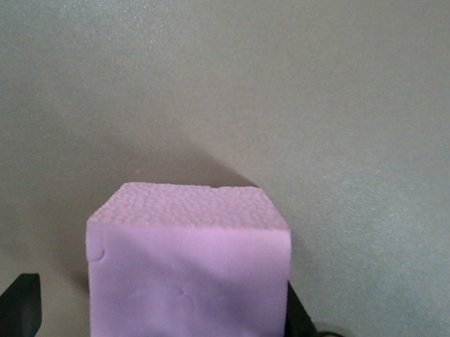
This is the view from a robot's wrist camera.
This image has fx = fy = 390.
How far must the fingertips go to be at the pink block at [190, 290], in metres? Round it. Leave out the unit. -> 0.06
